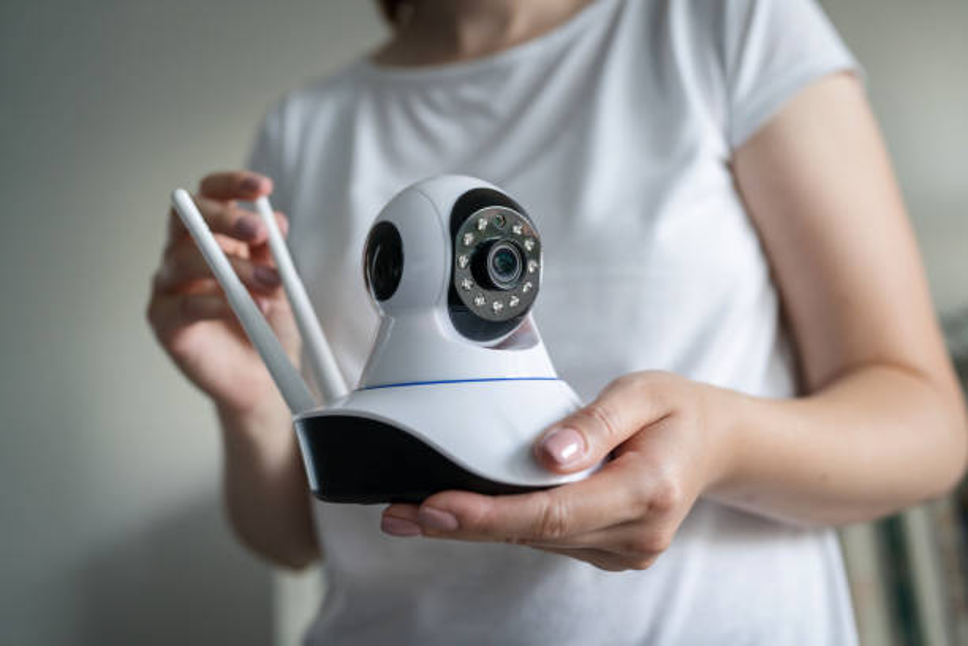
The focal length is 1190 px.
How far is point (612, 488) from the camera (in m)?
0.45
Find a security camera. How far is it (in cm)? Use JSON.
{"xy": [423, 350], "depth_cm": 48.5}
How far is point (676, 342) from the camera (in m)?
0.64
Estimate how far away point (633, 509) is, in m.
0.45
